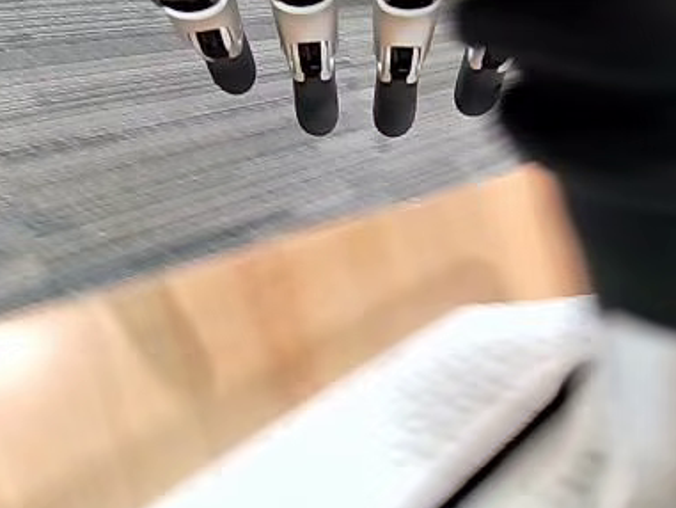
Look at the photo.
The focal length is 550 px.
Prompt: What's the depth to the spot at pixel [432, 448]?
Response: Around 15.1 cm

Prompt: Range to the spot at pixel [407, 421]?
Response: Around 16.8 cm

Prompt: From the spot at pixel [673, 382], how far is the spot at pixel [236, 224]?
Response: Around 58.5 cm

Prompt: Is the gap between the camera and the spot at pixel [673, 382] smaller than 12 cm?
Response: Yes

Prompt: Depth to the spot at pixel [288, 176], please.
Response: Around 67.4 cm

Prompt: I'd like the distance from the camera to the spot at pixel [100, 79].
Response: Around 55.6 cm

